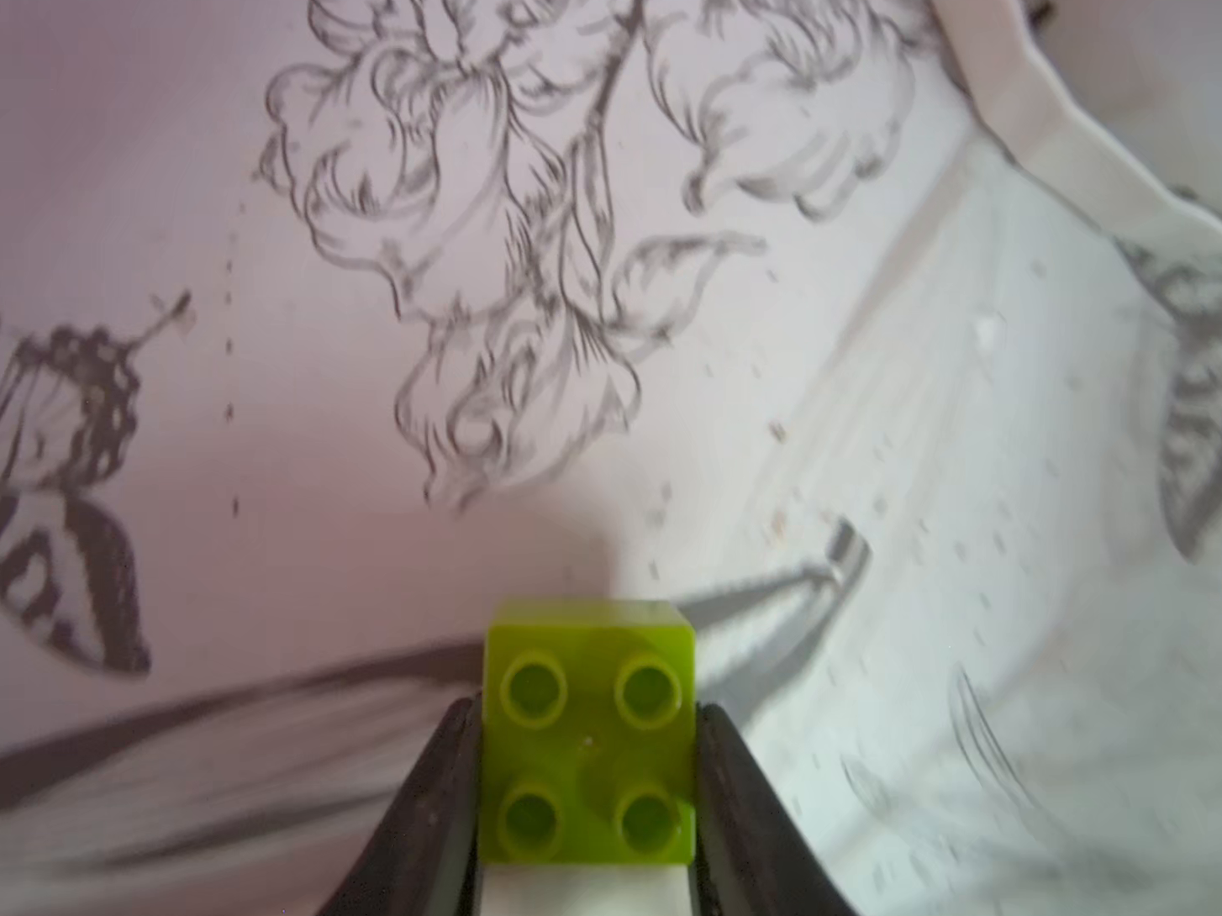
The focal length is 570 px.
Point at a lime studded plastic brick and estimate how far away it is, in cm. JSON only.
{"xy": [591, 664], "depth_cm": 8.1}
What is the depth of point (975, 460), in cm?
12.3
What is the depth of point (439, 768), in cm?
7.6
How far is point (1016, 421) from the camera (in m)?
0.124
